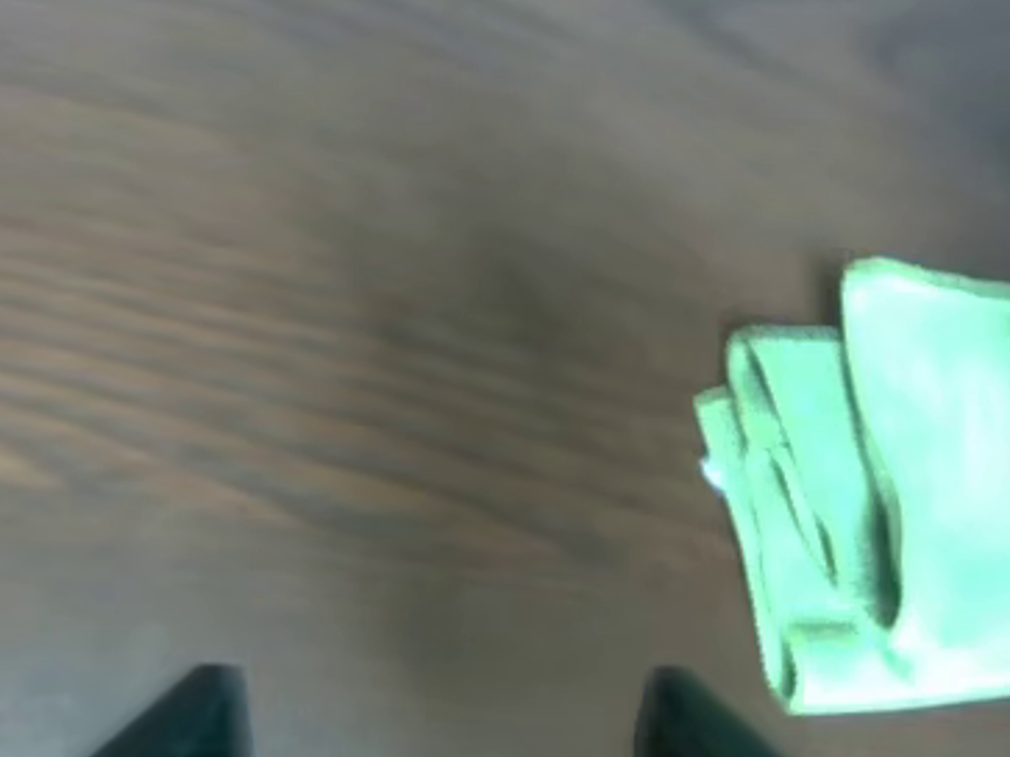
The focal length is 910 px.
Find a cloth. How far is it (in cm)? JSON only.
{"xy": [941, 466], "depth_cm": 33.1}
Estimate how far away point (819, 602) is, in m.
0.30
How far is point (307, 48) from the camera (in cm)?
35.1
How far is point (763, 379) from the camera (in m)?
0.33
